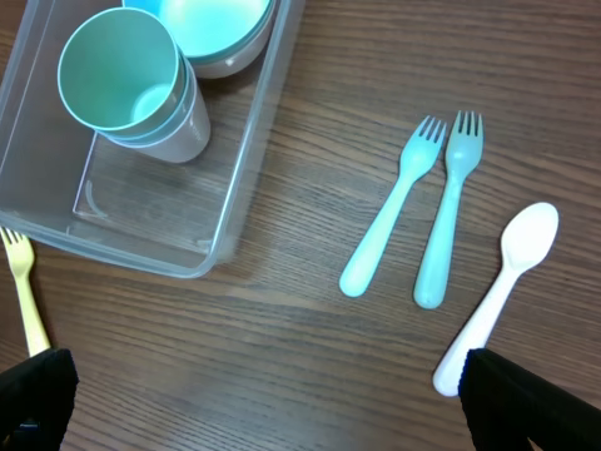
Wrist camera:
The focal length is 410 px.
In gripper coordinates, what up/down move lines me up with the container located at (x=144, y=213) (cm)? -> Down: 7.1 cm.
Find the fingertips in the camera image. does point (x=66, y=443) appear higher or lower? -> Lower.
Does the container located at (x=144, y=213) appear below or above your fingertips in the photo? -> Above.
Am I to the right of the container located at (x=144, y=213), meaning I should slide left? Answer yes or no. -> Yes.
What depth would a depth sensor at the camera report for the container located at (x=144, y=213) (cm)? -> 36.1 cm.
